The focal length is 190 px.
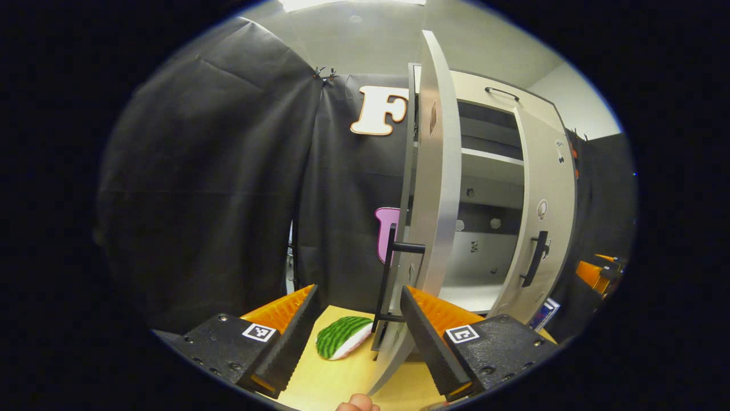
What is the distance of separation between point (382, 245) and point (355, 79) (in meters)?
0.949

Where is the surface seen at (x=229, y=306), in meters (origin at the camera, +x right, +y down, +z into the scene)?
(-0.404, 0.337, 0.348)

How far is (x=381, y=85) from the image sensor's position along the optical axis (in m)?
0.699

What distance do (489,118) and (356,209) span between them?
627 mm

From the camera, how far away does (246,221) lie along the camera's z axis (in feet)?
1.449

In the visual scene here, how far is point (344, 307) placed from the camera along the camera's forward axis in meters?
0.778

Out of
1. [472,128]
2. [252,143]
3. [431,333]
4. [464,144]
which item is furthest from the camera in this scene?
[464,144]

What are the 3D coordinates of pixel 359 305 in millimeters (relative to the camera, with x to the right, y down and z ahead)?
(-26, 535, 756)

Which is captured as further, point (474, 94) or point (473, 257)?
point (473, 257)

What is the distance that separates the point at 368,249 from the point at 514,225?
60.8 centimetres

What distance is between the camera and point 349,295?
76.6cm

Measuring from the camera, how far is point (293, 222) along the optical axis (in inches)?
27.23

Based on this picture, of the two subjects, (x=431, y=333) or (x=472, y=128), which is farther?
(x=472, y=128)

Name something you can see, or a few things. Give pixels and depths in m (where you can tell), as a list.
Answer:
- yellow table (337, 383)
- watermelon-patterned coaster (343, 336): 0.406 m

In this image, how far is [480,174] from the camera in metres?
0.517

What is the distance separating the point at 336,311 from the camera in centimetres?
74.2

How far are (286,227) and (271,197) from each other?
0.149 meters

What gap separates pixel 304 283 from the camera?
2.324 ft
